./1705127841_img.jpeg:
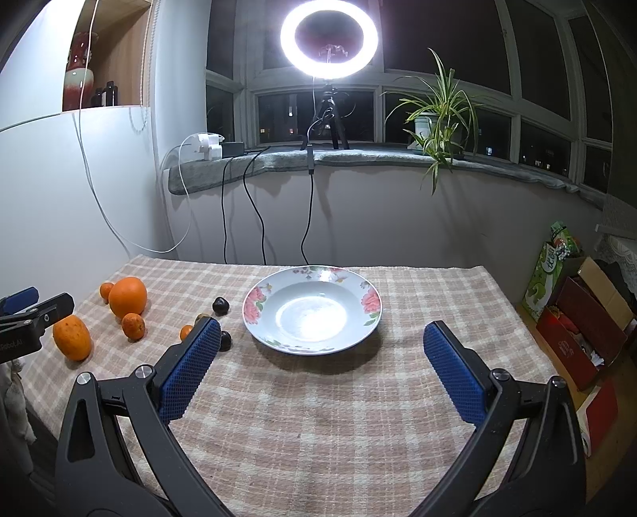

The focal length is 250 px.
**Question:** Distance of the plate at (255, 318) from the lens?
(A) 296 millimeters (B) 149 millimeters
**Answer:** (A)

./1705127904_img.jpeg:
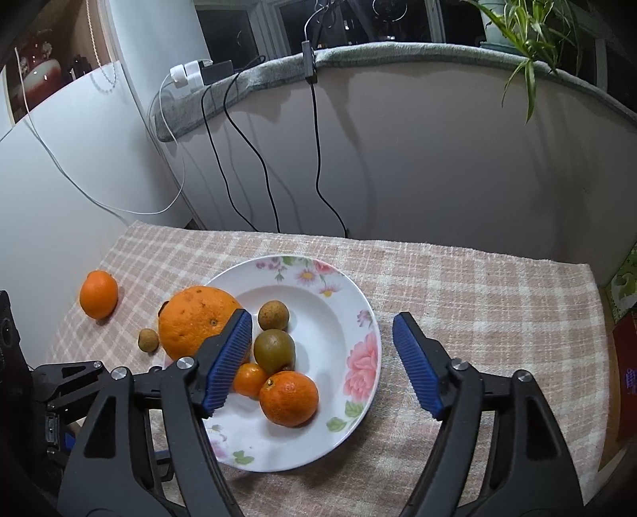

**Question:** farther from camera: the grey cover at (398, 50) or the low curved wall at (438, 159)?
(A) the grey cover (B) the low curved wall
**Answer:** (B)

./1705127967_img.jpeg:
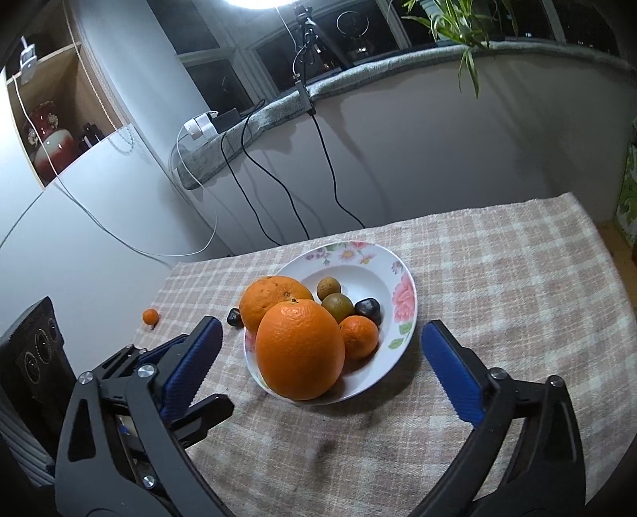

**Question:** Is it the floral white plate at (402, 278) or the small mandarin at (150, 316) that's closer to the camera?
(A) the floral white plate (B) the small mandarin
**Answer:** (A)

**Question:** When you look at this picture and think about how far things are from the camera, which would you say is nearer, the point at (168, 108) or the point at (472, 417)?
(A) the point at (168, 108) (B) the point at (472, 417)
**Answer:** (B)

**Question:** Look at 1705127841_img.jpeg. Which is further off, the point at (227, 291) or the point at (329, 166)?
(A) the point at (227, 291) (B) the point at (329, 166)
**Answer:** (B)

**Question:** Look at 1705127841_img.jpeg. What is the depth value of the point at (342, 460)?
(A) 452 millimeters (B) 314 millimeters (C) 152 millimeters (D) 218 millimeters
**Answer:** (C)

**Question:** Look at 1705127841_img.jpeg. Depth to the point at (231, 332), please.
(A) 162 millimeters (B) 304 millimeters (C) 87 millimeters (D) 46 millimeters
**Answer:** (B)

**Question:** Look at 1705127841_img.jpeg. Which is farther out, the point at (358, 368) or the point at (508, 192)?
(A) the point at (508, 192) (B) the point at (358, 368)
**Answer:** (A)

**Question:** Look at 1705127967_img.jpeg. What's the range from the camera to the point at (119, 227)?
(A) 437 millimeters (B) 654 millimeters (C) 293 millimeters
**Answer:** (A)

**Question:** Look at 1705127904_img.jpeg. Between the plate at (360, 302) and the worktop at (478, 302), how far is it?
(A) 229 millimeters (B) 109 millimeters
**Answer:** (B)

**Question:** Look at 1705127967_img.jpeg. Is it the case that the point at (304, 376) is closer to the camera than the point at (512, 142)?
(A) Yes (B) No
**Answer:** (A)

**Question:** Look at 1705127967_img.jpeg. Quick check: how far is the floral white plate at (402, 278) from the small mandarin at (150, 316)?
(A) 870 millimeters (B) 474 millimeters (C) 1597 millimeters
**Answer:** (B)

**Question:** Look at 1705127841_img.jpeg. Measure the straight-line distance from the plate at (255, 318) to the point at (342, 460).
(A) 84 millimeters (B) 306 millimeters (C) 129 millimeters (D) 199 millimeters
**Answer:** (D)

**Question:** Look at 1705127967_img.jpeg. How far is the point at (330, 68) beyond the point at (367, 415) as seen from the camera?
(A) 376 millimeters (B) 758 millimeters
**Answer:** (B)

